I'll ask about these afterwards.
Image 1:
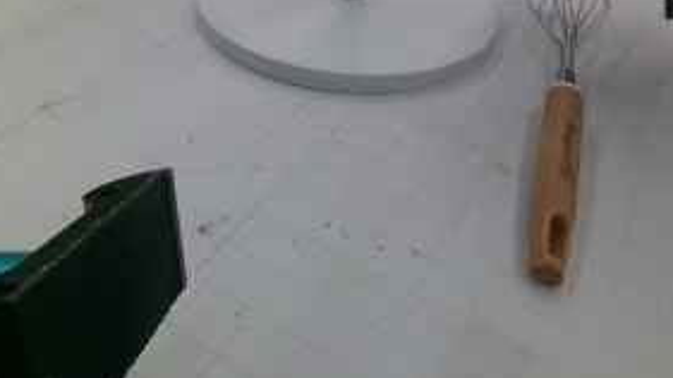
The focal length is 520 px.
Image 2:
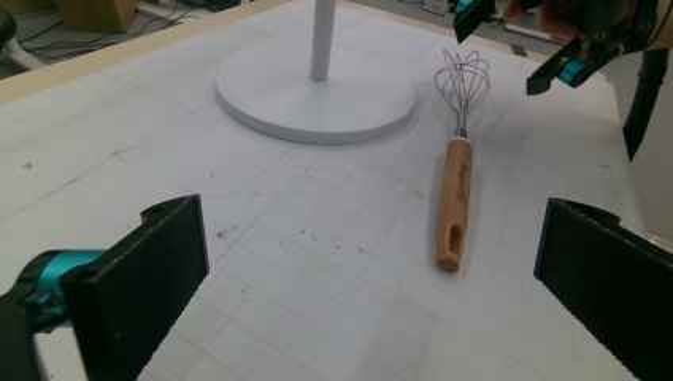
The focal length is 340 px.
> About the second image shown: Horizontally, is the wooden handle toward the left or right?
Right
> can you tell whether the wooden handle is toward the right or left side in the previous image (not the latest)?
Right
